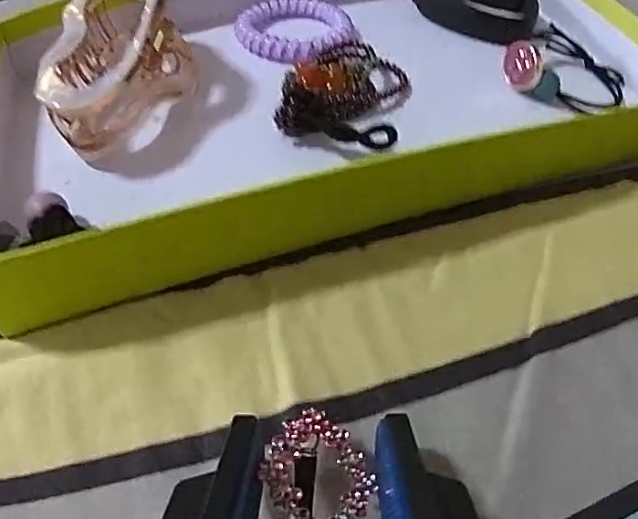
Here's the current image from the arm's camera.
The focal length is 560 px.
1. What distance separates pixel (559, 372) from the camera?
14.3 cm
2. i need the depth for pixel (575, 279)
16.2 cm
3. Depth estimate for pixel (580, 497), please.
12.2 cm
4. Tell me the distance from the viewpoint to pixel (320, 266).
16.3 cm
